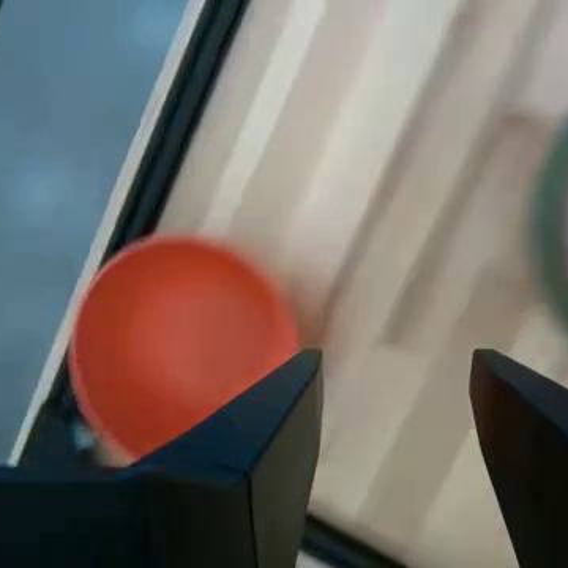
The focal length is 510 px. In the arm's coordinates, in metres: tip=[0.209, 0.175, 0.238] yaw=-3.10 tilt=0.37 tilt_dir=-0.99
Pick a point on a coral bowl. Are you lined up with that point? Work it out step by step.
Coral bowl: pixel (177, 338)
Where the gripper would land: (434, 306)
Offset right in the picture ≈ -0.184 m
Offset up in the picture ≈ -0.024 m
Picture right, in the arm's axes = (cos(yaw), sin(yaw)) = (cos(-3.10), sin(-3.10)) = (-0.999, -0.042)
Picture up, in the arm's axes = (-sin(yaw), cos(yaw)) = (0.042, -0.999)
Move = offset right × picture right + offset up × picture up = -0.184 × (-0.999, -0.042) + (-0.024) × (0.042, -0.999) = (0.183, 0.032) m
Target = tip + move = (0.209, 0.175) + (0.183, 0.032) = (0.392, 0.207) m
Length of the move = √(0.183² + 0.032²) = 0.186 m
Lined up (within 0.02 m)? 0.186 ≥ 0.02, so no
